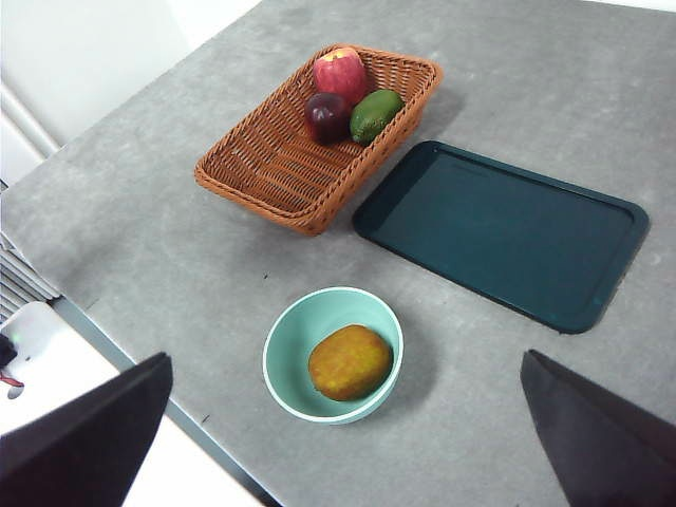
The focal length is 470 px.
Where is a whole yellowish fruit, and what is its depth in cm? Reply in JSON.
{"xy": [351, 361], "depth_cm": 39.4}
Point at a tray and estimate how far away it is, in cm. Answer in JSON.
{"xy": [507, 233], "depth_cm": 48.6}
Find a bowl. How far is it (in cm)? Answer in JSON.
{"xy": [281, 364], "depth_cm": 41.3}
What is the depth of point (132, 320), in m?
0.52
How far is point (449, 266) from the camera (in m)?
0.48
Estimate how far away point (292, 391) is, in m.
0.40
